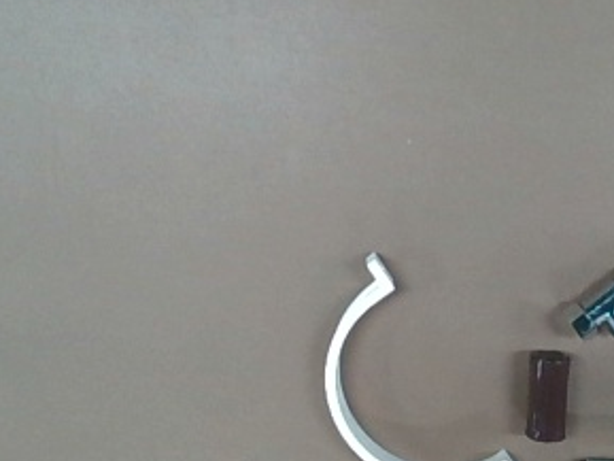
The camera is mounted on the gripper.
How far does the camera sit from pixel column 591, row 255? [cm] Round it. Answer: 56 centimeters
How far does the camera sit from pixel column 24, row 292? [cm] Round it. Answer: 63 centimeters
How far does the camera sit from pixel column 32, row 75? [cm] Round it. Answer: 61 centimeters
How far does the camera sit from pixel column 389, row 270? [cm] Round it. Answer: 59 centimeters
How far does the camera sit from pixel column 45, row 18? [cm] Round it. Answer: 60 centimeters
